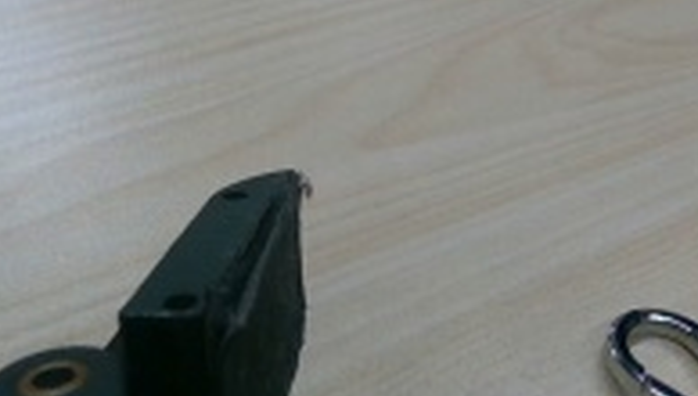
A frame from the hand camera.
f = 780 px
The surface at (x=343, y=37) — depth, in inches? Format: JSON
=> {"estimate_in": 8.6}
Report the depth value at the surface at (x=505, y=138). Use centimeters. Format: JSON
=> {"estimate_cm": 18.9}
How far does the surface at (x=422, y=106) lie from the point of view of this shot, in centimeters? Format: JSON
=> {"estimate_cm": 19.8}
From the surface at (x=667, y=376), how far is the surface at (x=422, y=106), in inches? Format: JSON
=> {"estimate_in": 3.5}
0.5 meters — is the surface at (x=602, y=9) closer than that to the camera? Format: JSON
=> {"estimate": true}
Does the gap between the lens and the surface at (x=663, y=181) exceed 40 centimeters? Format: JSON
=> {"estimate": false}
